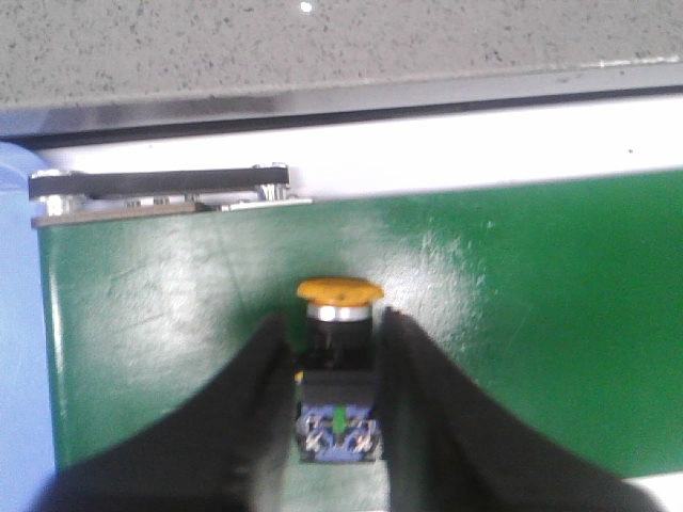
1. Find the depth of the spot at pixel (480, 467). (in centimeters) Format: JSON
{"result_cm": 6.6}
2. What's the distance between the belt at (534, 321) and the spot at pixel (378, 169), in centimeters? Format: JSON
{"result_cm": 10.6}
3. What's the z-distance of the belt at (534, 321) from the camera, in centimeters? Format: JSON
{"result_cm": 25.2}
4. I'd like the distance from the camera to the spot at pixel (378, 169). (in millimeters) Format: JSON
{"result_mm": 267}
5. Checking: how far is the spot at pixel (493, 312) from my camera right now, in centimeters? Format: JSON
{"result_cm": 25.1}
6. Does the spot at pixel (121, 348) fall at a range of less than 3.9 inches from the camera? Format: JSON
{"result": false}
